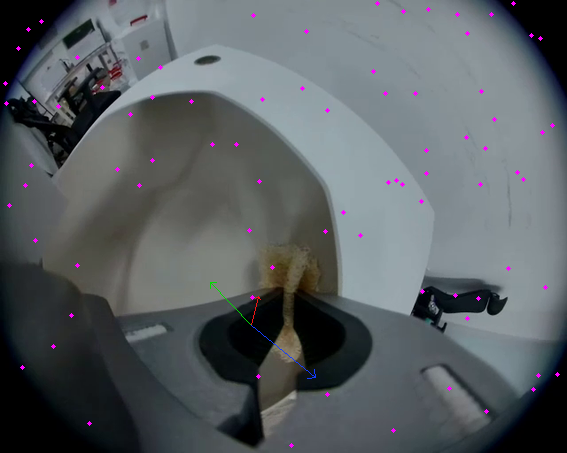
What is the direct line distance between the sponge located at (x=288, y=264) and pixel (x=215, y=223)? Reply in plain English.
The straight-line distance between the sponge located at (x=288, y=264) and pixel (x=215, y=223) is 9.5 centimetres.
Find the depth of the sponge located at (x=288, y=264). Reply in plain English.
Along the camera's viewing axis, the sponge located at (x=288, y=264) is 11.6 centimetres out.
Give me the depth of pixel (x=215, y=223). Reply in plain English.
The depth at pixel (x=215, y=223) is 14.5 centimetres.
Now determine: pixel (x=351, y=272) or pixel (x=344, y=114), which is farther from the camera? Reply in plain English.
Of pixel (x=351, y=272) and pixel (x=344, y=114), the one farther from the camera is pixel (x=344, y=114).
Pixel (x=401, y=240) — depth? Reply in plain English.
The camera's distance to pixel (x=401, y=240) comes out to 26.0 centimetres.
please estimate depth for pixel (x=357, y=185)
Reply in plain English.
Pixel (x=357, y=185) appears at a camera distance of 23.7 centimetres.
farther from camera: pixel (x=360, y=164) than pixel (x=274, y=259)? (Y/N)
Y
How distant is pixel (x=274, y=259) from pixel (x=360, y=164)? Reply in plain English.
distance from pixel (x=360, y=164) to pixel (x=274, y=259) is roughly 26.4 centimetres
